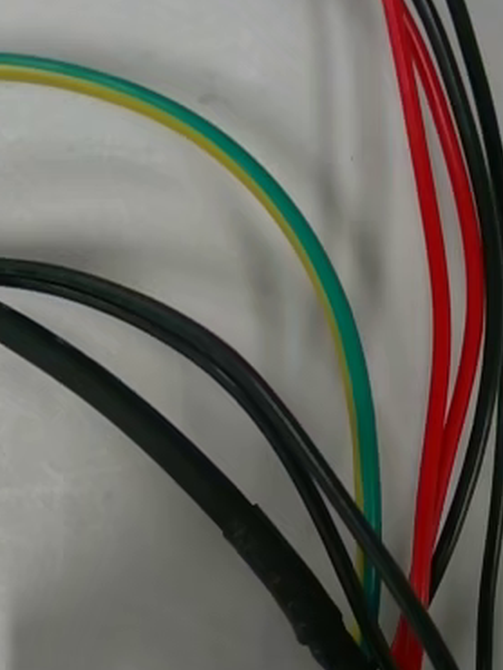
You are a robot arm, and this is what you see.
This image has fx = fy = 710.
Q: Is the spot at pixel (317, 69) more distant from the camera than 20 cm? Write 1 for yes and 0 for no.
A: 0
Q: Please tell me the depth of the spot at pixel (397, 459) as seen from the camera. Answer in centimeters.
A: 10.2 cm
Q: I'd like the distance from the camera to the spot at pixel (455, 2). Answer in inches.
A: 3.9 in
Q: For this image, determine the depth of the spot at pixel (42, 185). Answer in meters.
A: 0.104 m
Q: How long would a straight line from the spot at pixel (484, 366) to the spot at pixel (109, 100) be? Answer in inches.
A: 2.5 in
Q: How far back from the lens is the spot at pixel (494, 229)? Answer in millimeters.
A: 98 mm
